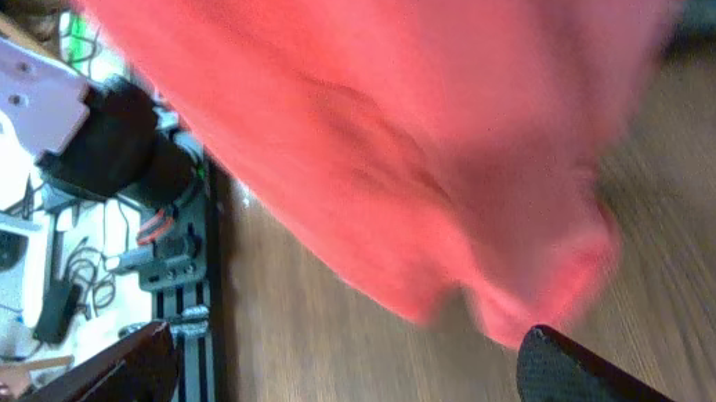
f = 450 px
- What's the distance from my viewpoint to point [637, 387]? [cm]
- 6.9 centimeters
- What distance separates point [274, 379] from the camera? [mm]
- 362 millimeters
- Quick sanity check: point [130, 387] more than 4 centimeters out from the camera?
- yes
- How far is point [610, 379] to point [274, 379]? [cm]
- 33.0 centimeters
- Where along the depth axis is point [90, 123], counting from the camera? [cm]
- 27.8 centimeters
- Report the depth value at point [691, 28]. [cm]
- 33.9 centimeters
